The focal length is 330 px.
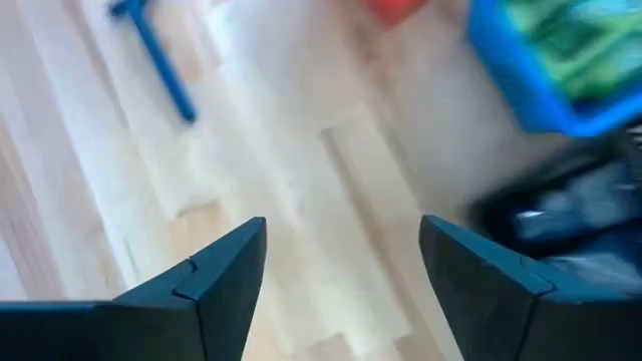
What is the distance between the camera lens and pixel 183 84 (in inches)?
9.96

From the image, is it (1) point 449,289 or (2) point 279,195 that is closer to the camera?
(1) point 449,289

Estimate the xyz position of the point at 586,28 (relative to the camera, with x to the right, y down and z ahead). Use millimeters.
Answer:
(159, -90, 193)

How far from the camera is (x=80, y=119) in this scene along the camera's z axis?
0.26m

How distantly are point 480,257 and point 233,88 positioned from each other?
222 millimetres

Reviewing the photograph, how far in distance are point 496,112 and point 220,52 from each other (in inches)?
8.37

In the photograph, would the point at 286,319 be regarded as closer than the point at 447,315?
No

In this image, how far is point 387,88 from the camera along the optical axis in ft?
0.80

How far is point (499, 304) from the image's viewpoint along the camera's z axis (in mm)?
68

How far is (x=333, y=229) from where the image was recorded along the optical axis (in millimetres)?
236

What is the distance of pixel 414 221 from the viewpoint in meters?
0.23

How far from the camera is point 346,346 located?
228 millimetres

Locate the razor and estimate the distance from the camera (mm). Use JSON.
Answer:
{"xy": [156, 50], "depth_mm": 250}

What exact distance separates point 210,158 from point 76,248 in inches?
4.82

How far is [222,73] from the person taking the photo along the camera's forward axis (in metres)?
0.25

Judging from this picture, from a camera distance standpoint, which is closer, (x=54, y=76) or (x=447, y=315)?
(x=447, y=315)

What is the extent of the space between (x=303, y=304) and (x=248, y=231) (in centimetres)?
15.9

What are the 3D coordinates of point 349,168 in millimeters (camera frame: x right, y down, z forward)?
(22, -8, 239)
